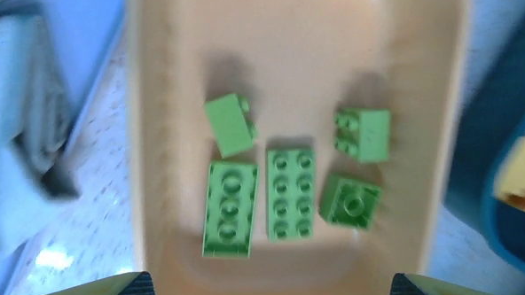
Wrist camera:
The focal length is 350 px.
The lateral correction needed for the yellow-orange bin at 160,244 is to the left.
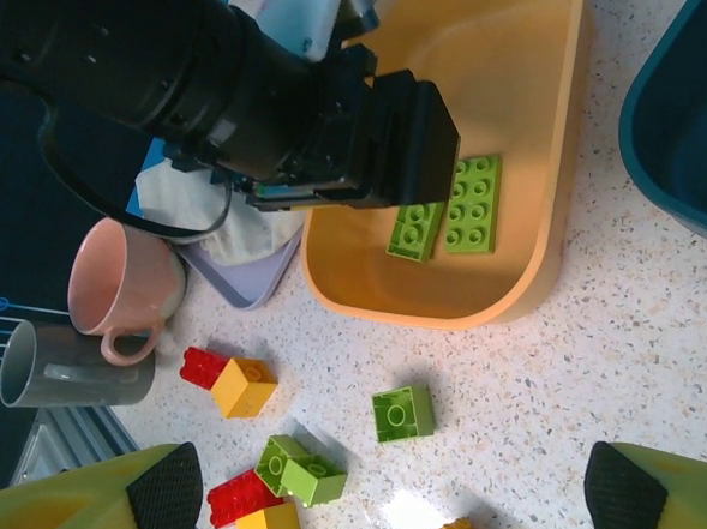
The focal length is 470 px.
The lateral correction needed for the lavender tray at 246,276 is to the left.
